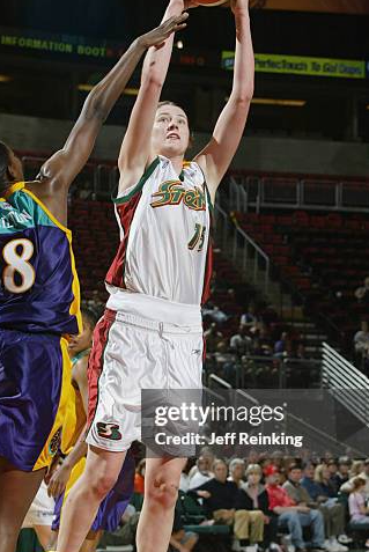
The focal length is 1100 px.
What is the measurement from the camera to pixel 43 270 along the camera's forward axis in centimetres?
408

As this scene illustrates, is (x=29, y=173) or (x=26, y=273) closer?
(x=26, y=273)

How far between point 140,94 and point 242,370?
9.79m

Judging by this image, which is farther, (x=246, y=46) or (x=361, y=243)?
(x=361, y=243)

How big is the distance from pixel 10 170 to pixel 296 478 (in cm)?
964

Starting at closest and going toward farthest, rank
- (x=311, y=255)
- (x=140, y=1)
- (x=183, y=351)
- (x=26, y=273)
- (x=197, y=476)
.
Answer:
(x=26, y=273)
(x=183, y=351)
(x=197, y=476)
(x=311, y=255)
(x=140, y=1)

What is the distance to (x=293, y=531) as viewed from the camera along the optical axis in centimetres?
1283

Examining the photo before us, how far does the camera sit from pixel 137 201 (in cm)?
500

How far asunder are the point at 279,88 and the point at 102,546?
17.9m

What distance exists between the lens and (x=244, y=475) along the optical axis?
42.7 ft

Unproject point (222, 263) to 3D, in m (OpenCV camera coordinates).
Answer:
(0.78, -0.26, 22.41)

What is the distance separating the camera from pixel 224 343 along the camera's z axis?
17.1 meters

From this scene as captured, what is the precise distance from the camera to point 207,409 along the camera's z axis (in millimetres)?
13973

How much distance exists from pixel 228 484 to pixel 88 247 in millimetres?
9474

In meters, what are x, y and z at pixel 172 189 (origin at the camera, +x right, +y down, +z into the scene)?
(-0.05, -0.39, 4.99)

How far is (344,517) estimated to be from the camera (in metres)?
13.4

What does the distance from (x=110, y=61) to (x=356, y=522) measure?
16083 millimetres

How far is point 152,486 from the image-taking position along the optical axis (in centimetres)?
488

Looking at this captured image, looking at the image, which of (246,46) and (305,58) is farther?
(305,58)

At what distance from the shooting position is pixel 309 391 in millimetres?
14870

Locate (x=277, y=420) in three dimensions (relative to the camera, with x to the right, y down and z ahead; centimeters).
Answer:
(126, 197, 1492)

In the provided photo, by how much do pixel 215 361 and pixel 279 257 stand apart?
7993 millimetres

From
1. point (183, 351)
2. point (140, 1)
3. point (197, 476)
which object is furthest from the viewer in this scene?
point (140, 1)
